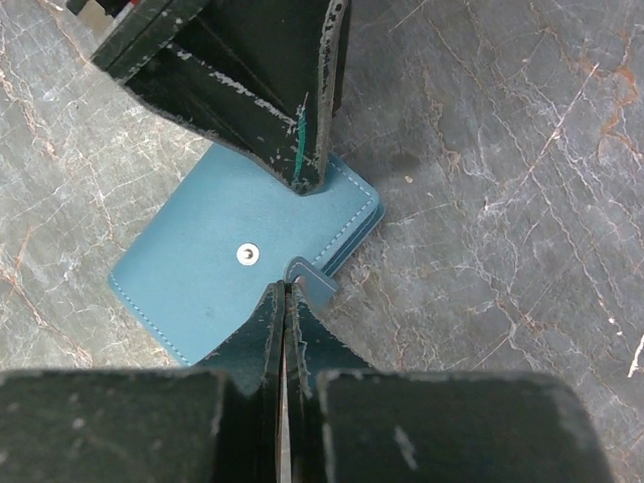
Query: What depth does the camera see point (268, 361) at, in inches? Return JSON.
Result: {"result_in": 3.2}
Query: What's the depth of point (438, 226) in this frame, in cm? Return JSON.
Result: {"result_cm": 20.6}
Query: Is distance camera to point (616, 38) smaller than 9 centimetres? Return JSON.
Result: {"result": false}
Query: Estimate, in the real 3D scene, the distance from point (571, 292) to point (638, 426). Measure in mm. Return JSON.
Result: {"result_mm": 71}
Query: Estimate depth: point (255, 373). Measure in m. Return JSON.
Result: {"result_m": 0.074}
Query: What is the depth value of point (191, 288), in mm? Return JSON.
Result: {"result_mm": 173}
